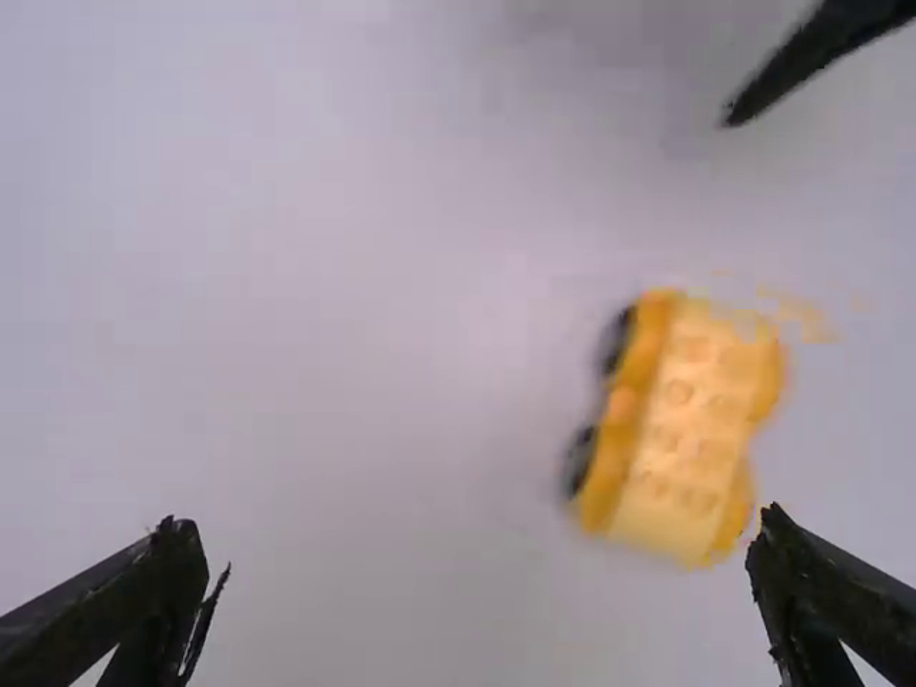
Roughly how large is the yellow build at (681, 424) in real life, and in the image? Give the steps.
Actual size: about 8.6 cm
Opposite edges: (646, 546), (715, 308)
Size in pixels = sqrt((715 - 646)^2 + (546 - 308)^2) = 248 px
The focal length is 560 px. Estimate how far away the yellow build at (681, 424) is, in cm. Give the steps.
Distance from the camera = focal length * actual size / size in pixels = 560 * 8.6 / 248 = 19.4 cm
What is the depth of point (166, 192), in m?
0.25
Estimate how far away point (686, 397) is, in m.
0.19
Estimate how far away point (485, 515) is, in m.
0.23
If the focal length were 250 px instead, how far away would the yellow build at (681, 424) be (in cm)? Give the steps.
Distance from the camera = focal length * actual size / size in pixels = 250 * 8.6 / 248 = 8.7 cm
